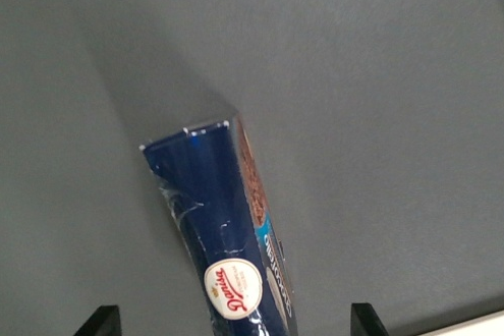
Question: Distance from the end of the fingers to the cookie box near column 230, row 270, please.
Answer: About 0.6 inches.

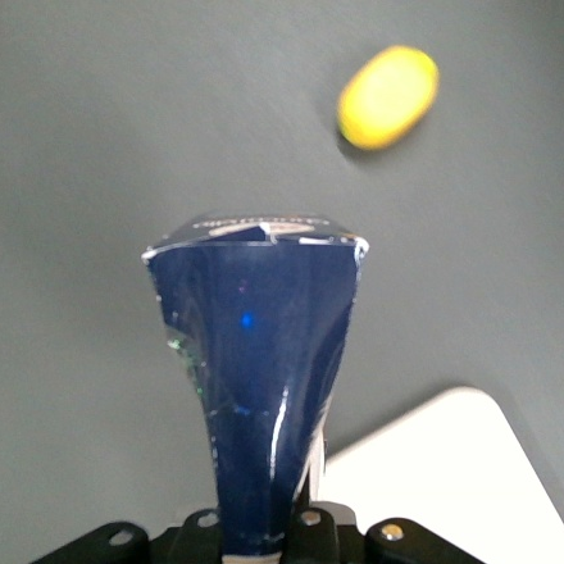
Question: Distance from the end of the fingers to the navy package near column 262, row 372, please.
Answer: About 2.8 inches.

